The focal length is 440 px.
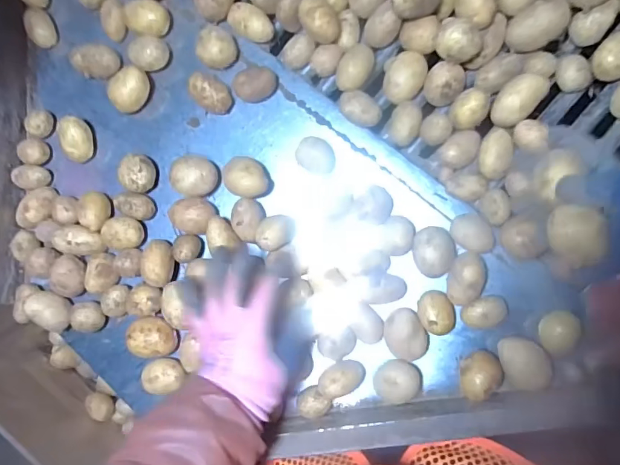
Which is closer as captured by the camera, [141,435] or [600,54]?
[141,435]

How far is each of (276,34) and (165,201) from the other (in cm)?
24.2

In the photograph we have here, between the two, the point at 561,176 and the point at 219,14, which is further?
the point at 219,14

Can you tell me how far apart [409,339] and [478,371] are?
0.073 m

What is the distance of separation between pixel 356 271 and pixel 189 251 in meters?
0.188

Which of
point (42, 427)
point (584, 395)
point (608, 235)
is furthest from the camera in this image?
point (42, 427)

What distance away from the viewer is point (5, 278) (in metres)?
0.519

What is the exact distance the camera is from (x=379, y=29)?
0.474 meters

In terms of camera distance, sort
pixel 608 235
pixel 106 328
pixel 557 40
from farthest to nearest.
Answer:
1. pixel 106 328
2. pixel 557 40
3. pixel 608 235

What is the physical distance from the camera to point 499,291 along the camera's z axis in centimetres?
46.8

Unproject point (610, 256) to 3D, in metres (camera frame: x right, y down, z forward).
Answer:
(0.226, 0.018, 0.335)

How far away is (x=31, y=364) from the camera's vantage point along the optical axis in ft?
2.304

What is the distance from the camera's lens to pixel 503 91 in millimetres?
456

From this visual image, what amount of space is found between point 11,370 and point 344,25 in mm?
697

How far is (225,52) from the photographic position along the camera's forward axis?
1.640 ft

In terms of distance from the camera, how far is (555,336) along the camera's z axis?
0.441 metres

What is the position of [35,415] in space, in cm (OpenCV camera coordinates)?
(-44.9, 30.0, 69.5)

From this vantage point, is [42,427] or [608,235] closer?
[608,235]

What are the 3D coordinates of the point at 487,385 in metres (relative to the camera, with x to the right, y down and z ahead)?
(0.174, 0.150, 0.428)

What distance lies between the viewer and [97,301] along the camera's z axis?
1.685 ft

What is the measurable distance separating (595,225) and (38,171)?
593mm

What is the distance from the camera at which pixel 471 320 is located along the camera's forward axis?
455 millimetres

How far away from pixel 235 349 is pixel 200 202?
18.0 centimetres
